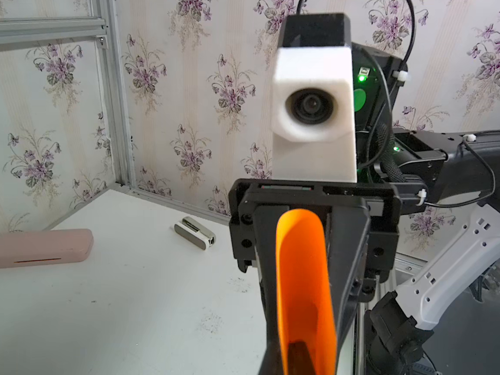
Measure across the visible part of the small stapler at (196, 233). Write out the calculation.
Real span: about 10.7 cm
Opposite edges: (178, 221), (213, 244)
Span in pixels = sqrt((213 - 178)^2 + (244 - 221)^2) = 42 px
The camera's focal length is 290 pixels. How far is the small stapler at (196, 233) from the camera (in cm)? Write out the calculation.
Depth = focal length * real span / span in pixels = 290 * 10.7 / 42 = 73.9 cm
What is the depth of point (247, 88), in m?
0.717
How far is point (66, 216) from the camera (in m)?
0.726
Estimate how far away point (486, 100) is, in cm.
61.1
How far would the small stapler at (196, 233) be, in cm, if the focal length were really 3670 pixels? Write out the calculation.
Depth = focal length * real span / span in pixels = 3670 * 10.7 / 42 = 935.0 cm
